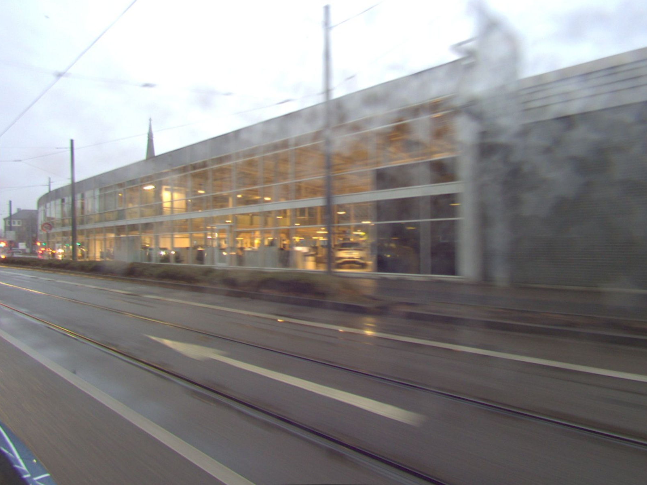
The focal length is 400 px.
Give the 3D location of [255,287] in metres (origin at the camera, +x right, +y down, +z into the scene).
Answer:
(-2.04, 1.32, 12.19)

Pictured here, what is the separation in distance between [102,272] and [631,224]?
21.5 metres

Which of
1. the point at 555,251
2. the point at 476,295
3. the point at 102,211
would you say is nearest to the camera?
the point at 476,295

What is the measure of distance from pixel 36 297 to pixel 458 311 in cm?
1228

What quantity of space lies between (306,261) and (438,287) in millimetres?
10789

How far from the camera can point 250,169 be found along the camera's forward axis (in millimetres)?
26913

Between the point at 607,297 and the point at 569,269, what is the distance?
109cm

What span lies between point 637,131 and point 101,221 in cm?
3384

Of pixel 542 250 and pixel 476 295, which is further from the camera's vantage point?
pixel 542 250

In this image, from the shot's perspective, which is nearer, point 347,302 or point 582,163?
point 347,302

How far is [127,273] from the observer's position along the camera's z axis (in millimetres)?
18215

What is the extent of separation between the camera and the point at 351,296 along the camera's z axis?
977 centimetres

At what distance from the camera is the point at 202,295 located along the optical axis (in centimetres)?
1282

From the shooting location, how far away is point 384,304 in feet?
30.6

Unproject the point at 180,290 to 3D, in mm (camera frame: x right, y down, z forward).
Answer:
(-5028, 1636, 14272)

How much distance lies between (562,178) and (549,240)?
1663mm

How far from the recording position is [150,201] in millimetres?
30826

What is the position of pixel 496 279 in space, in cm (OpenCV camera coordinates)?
(500, 104, 1159)

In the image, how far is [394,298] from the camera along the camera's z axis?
32.5ft

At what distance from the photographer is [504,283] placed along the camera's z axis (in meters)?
11.5

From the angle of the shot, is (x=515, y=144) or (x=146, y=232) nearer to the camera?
(x=515, y=144)

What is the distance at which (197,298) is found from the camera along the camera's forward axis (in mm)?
11723

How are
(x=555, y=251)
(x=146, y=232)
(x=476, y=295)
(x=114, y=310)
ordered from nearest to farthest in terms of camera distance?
1. (x=114, y=310)
2. (x=476, y=295)
3. (x=555, y=251)
4. (x=146, y=232)
